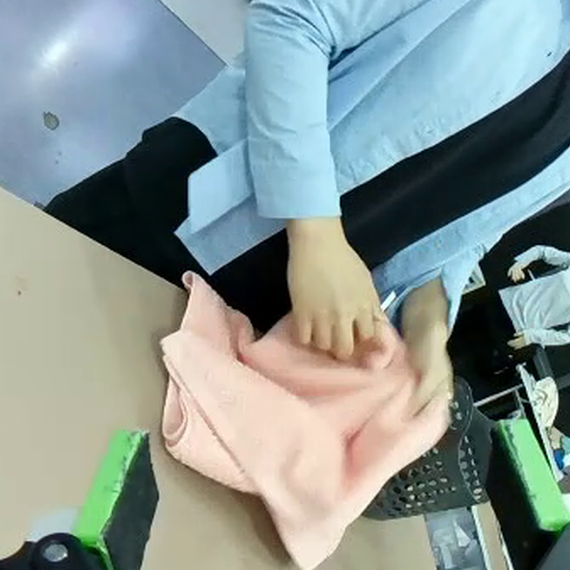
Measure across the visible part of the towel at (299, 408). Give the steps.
Physical size ≈ 32.3 cm
Edge pixels: (187, 308), (383, 484)
Apparent size = √((383 - 187)² + (484 - 308)²) = 263 px
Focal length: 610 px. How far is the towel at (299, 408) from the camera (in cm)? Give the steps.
Distance from the camera = focal length × physical size / apparent size = 610 × 32.3 / 263 = 74.9 cm
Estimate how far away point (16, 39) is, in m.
1.92
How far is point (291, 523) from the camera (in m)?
0.66
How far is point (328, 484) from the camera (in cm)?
69.7
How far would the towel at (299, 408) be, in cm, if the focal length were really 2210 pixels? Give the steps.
Distance from the camera = focal length × physical size / apparent size = 2210 × 32.3 / 263 = 271.4 cm
